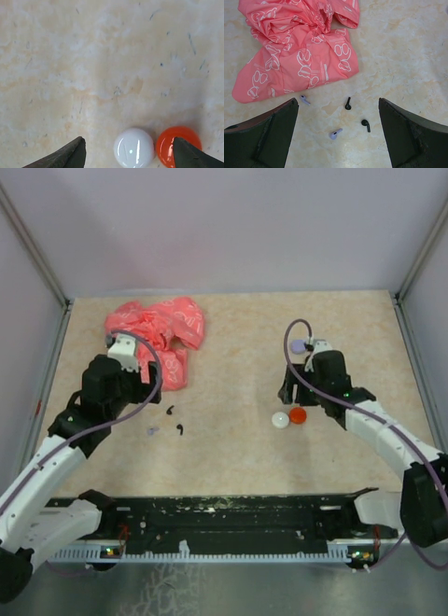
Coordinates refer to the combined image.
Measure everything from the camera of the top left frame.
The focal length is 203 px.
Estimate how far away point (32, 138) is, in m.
0.298
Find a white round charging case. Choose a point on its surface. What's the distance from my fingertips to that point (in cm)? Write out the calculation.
Where the fingertips would meet: pixel (130, 140), depth ≈ 14.9 cm
White round charging case: pixel (133, 149), depth ≈ 22.6 cm
Forward = object depth - fingertip depth = 22.6 - 14.9 = 7.7 cm
Right of the fingertips ≈ 0.2 cm
Down from the fingertips ≈ 2.0 cm
Distance = √(forward² + right² + down²) = √(7.7² + 0.2² + 2.0²) = 8.0 cm
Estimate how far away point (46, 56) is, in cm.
27.9
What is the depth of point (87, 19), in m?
0.255
